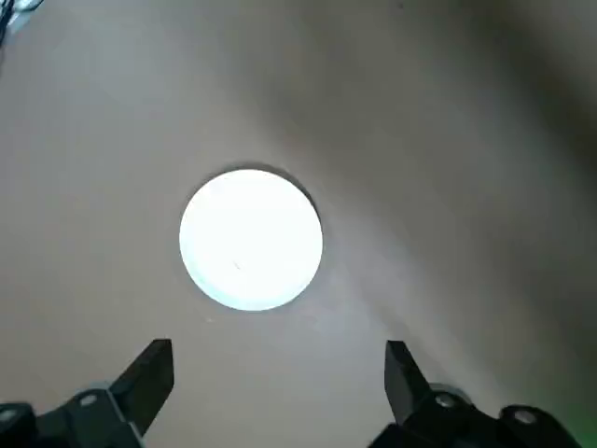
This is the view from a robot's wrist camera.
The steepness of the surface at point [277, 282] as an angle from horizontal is 13 degrees.
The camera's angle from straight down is 10 degrees.
